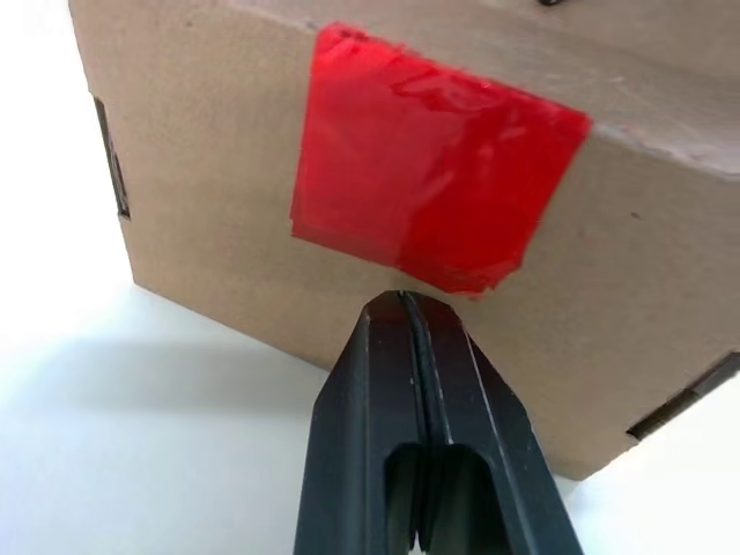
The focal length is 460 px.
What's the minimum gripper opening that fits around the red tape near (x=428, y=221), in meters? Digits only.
0.041
